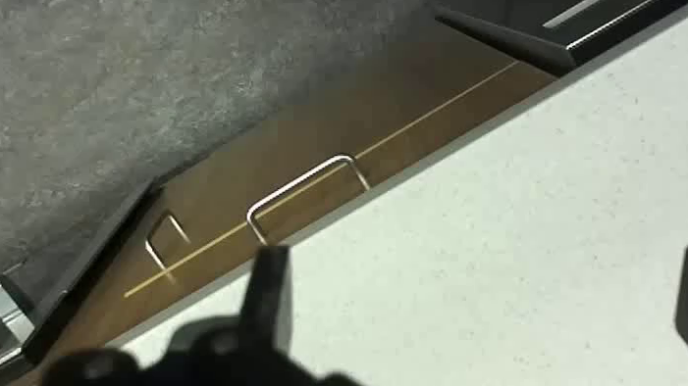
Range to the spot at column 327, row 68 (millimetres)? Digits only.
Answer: 1401
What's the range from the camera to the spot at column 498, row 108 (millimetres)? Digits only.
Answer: 537
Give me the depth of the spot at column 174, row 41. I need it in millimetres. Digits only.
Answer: 1385
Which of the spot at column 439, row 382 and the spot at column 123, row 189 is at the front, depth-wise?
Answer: spot at column 439, row 382
